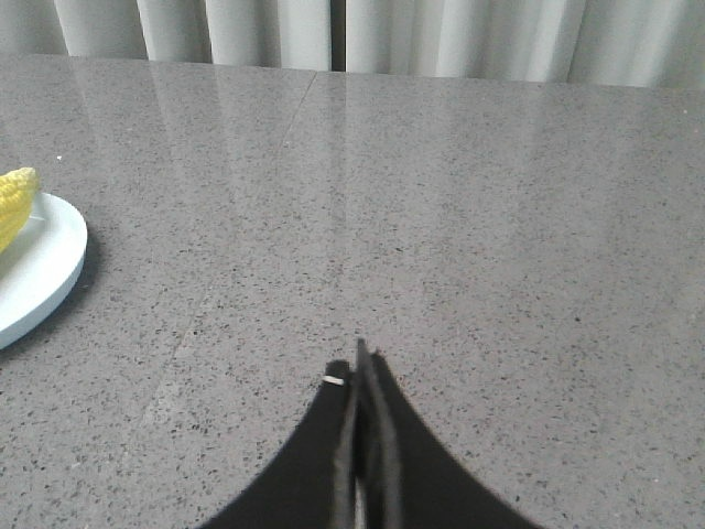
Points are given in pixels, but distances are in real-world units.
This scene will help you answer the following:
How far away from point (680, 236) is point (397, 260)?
215mm

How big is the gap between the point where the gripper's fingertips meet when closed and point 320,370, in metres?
0.189

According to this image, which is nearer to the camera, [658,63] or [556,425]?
[556,425]

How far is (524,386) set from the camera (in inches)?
11.61

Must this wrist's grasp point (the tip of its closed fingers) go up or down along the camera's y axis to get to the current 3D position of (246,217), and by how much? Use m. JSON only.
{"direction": "up", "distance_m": 0.058}

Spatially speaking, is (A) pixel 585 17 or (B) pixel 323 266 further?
(A) pixel 585 17

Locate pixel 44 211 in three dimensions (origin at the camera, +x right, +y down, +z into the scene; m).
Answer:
(-0.224, -0.030, 0.403)

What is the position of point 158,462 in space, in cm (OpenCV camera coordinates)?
(-9.0, 9.9, 25.8)

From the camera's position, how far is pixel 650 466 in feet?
0.850

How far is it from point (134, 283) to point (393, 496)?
12.80 inches

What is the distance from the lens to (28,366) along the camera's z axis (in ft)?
0.991

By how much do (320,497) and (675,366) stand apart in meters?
0.307

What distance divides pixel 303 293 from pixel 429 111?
31.3 cm

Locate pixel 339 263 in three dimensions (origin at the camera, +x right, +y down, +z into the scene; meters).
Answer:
(-0.006, 0.008, 0.376)

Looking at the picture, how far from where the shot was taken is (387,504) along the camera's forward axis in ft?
0.213

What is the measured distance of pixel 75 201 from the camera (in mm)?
435

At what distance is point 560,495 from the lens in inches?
9.75

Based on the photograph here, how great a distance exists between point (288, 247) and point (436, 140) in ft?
0.714

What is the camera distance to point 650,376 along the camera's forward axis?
30.2cm

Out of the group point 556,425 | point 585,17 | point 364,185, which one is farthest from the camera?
point 585,17

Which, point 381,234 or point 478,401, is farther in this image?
point 381,234

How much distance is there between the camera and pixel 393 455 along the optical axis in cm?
7.6

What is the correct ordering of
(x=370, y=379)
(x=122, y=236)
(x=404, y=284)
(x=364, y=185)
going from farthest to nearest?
(x=364, y=185) → (x=122, y=236) → (x=404, y=284) → (x=370, y=379)

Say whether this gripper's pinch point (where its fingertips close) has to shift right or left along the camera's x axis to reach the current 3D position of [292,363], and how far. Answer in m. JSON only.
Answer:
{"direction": "left", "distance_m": 0.035}

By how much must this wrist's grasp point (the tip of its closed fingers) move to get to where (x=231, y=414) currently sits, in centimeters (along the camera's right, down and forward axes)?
(-6.3, 5.1, 16.1)

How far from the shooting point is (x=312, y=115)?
1.881 feet

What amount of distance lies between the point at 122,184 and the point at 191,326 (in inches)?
7.45
